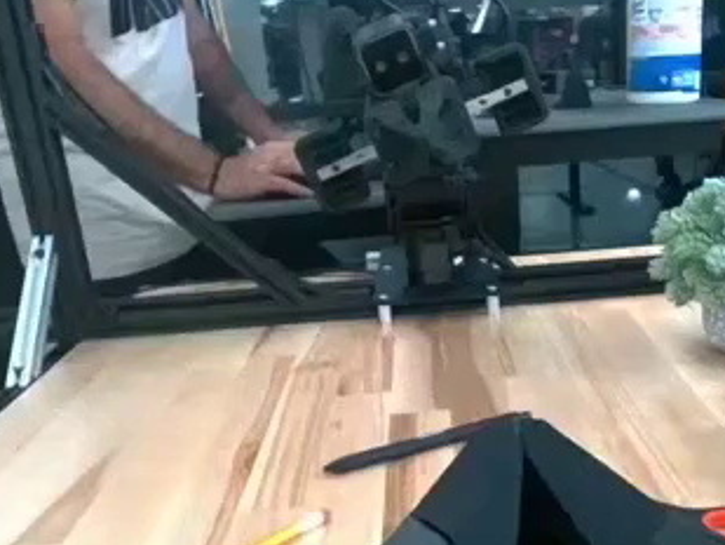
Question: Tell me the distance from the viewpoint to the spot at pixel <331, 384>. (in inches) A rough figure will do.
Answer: Around 24 in.

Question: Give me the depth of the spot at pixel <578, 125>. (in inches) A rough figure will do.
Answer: Around 41 in.

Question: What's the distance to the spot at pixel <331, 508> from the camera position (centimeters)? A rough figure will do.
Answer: Around 44 cm.

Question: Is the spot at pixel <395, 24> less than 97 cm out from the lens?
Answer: Yep.

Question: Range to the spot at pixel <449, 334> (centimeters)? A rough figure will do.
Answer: Around 69 cm.

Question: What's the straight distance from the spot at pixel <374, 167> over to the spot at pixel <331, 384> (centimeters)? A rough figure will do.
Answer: Around 19 cm.

